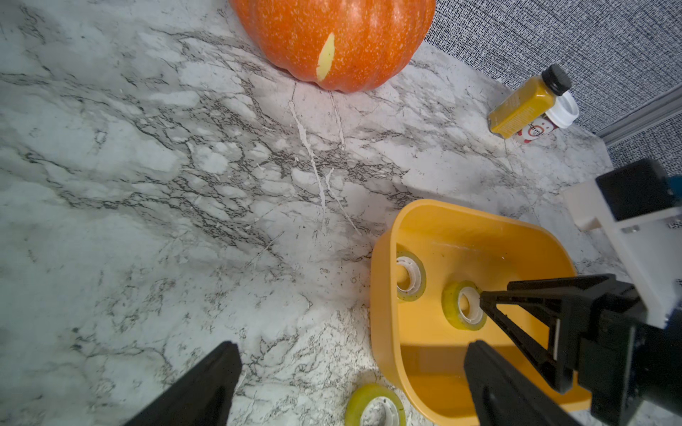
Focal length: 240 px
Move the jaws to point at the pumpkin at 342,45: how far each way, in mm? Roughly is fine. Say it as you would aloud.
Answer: left five millimetres, then up one hundred twenty millimetres
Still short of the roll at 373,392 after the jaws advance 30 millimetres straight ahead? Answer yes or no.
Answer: yes
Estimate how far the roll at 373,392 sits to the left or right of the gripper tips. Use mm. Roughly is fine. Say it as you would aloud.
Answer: right twenty millimetres
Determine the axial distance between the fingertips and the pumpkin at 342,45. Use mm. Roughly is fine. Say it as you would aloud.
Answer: one hundred ninety-five millimetres
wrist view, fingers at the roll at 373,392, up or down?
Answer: down
